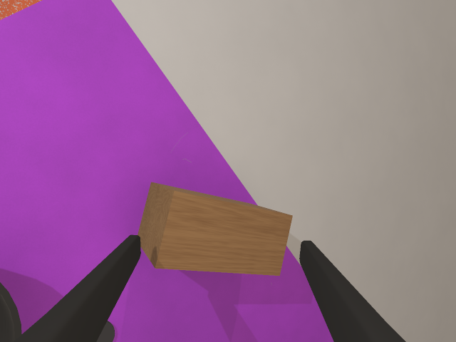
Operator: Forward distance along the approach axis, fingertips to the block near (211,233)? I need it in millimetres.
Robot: 19
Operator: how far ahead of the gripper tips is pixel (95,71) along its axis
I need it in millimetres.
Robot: 56
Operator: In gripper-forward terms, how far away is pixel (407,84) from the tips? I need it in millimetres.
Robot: 235
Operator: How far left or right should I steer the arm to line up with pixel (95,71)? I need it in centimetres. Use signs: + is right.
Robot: -8.2
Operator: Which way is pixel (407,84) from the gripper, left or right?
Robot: right
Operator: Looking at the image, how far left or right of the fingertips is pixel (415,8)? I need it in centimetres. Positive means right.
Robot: 25.0
